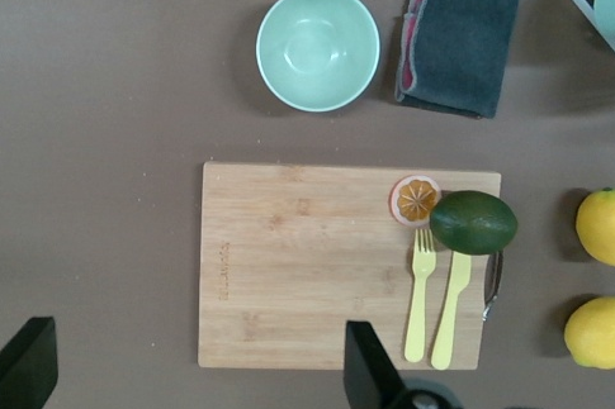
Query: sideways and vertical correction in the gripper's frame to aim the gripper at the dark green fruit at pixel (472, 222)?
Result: Right 24.6 centimetres, down 4.5 centimetres.
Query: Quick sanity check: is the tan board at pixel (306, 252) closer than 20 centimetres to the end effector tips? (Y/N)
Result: N.
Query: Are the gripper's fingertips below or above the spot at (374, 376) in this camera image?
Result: Above.
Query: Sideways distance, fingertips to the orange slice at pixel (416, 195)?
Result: Right 20.8 centimetres.
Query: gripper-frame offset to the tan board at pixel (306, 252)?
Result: Right 9.0 centimetres, down 9.2 centimetres, forward 36.8 centimetres.
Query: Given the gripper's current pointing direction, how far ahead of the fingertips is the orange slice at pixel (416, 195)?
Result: ~36.5 centimetres.
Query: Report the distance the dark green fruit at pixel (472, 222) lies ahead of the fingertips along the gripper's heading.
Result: ~31.4 centimetres.
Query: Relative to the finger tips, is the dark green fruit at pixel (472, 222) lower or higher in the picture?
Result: Higher.
